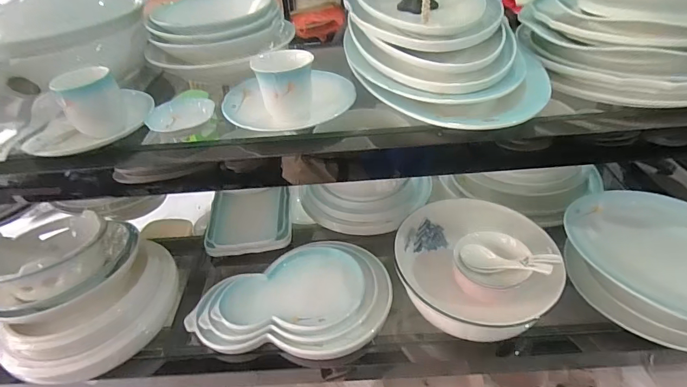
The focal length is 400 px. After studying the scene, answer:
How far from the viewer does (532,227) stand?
2.309ft

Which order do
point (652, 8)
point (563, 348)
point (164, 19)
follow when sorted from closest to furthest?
point (652, 8), point (164, 19), point (563, 348)

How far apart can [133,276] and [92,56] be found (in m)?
0.391

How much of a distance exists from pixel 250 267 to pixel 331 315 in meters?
0.470

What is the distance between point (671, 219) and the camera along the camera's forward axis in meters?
0.723

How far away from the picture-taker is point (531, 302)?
0.598 meters

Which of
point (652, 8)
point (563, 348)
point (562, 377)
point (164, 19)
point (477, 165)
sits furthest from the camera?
point (477, 165)

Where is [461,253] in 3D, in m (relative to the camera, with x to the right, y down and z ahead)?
(0.190, 0.097, 0.636)

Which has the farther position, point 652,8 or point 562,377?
point 562,377

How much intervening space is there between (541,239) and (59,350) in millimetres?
847

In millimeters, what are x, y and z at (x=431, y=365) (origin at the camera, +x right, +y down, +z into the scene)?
(173, 337, 781)

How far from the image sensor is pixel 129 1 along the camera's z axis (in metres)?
0.714

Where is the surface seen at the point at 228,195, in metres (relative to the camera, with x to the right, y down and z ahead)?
(-0.271, 0.006, 0.934)

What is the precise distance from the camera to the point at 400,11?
0.601 m

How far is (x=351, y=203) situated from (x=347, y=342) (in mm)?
327

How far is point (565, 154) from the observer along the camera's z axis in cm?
158.4

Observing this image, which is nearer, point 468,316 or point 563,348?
point 468,316

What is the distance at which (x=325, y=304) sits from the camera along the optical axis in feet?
2.307

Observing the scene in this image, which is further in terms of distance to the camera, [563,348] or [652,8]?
[563,348]

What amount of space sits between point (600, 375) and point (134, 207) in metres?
1.090

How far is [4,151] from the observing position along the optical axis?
1.641 feet

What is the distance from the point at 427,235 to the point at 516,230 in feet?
0.517

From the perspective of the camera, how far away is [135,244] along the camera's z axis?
0.724 m
